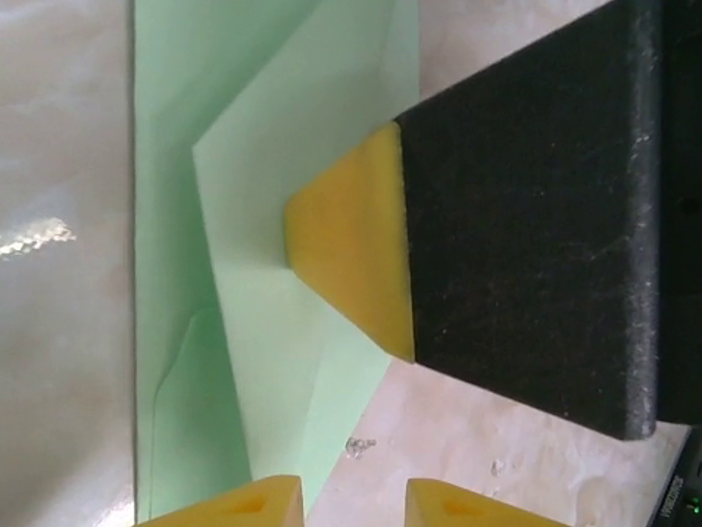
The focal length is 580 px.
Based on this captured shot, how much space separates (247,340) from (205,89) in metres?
0.055

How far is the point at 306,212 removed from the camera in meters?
0.124

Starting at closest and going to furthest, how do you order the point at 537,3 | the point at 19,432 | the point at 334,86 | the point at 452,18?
the point at 19,432, the point at 334,86, the point at 452,18, the point at 537,3

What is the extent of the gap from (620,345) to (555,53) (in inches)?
1.36

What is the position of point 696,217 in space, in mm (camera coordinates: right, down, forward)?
(40, -5, 67)

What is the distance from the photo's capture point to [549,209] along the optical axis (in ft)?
0.232

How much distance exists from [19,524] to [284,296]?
0.069m

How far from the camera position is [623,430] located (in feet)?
0.227

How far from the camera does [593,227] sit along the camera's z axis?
6.7cm

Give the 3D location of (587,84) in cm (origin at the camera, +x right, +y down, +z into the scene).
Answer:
(2.7, -2.0, 6.6)

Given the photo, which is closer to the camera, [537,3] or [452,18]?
[452,18]

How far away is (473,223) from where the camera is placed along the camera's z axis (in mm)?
79

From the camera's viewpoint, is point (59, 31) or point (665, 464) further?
point (665, 464)

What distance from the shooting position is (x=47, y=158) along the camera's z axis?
0.099 metres

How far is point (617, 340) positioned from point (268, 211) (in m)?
0.087

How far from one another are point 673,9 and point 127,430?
0.108m

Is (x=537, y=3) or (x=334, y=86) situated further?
(x=537, y=3)

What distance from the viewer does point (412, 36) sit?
0.593 feet

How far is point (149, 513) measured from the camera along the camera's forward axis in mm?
111

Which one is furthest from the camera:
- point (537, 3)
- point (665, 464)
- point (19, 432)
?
point (665, 464)

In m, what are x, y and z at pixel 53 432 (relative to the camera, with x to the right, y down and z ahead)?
(-0.051, 0.029, 0.098)

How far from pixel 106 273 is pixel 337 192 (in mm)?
45

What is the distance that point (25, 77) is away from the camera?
97 mm
